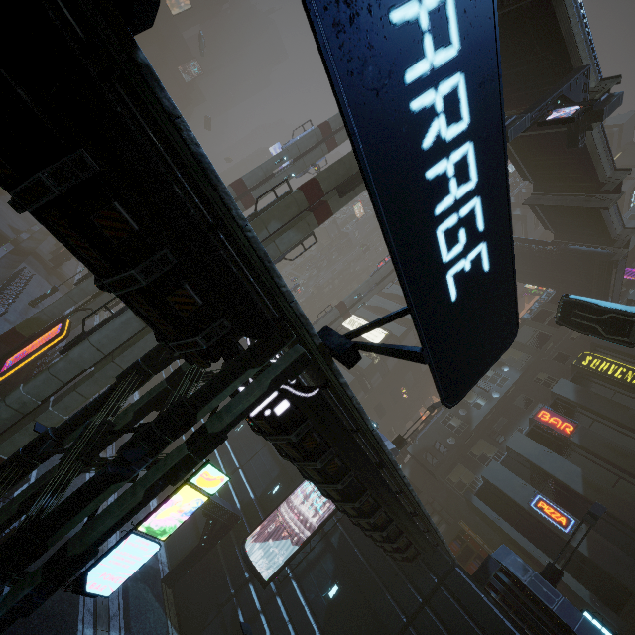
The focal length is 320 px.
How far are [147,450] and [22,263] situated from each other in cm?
3842

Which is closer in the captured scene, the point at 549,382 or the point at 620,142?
the point at 549,382

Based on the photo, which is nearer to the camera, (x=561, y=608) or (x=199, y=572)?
(x=561, y=608)

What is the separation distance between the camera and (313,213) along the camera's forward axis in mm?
16391

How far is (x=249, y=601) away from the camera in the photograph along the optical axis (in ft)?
49.7

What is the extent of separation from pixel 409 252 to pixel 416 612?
15.8 meters

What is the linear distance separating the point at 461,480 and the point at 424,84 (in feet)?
99.1

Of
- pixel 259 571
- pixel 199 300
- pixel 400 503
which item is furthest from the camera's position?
pixel 259 571

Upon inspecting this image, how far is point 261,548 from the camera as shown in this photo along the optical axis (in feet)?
54.7

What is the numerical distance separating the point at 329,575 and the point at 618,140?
7623cm

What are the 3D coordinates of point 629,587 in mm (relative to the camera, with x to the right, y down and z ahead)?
(16477, 14277, 16766)

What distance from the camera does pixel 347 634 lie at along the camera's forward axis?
13008 mm

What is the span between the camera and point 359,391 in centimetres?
3875

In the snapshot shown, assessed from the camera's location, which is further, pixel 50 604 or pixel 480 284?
pixel 50 604

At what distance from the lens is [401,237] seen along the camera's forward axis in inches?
134

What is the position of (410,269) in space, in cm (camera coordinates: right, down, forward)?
(106, -55, 364)

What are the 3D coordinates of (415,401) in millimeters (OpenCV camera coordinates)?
(14236, 12213, 46250)

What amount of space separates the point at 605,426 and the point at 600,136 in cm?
1920

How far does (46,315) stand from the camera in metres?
20.6

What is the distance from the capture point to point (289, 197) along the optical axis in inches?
615

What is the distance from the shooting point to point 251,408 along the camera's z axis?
21.6 feet

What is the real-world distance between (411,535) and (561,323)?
11878 millimetres

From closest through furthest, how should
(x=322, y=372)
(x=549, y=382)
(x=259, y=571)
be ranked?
(x=322, y=372) < (x=259, y=571) < (x=549, y=382)
